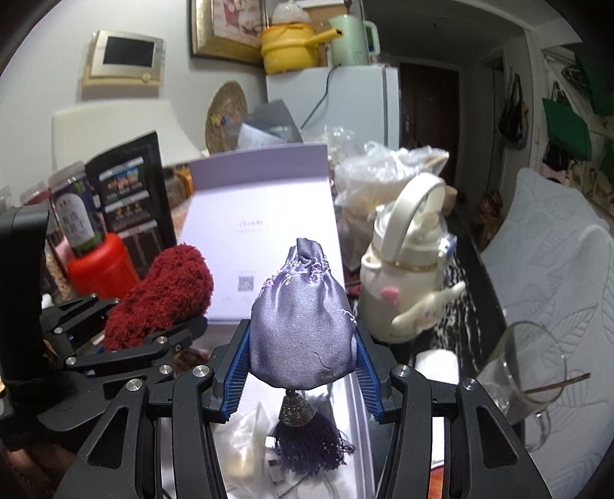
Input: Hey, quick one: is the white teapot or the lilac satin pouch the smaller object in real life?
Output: The lilac satin pouch.
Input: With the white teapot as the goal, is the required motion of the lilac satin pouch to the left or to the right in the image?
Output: Right.
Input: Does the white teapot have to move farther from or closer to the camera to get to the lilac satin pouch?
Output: Closer.
